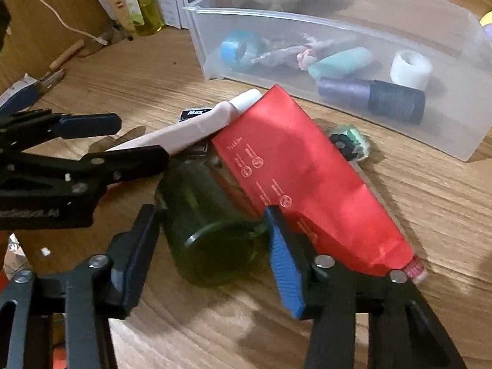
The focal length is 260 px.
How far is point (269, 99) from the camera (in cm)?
14.6
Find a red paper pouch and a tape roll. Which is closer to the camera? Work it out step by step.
Red paper pouch: at (277, 154), depth ≈ 13.4 cm
Tape roll: at (239, 46), depth ≈ 19.8 cm
Comparison: 13.4 < 19.8
Closer to the camera: red paper pouch
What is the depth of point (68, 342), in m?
0.042
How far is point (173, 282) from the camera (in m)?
0.129
